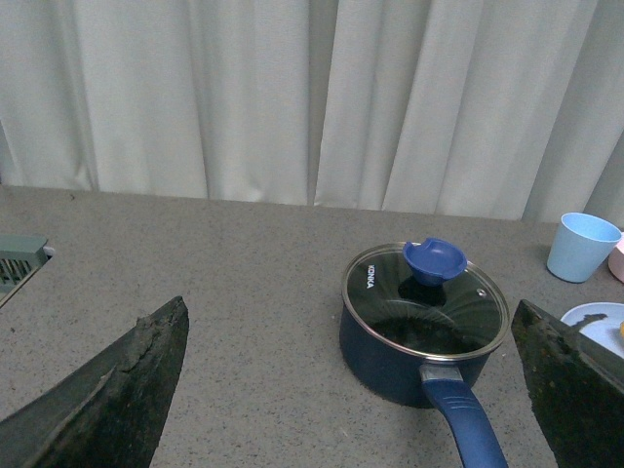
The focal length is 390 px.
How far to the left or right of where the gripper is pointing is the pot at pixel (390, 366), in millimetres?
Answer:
right by 62
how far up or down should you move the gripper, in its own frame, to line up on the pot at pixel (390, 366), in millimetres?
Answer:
down by 211
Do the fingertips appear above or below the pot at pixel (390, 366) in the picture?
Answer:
above
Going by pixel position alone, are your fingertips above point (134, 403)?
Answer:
yes
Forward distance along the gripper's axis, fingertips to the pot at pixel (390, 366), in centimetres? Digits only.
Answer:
17.2
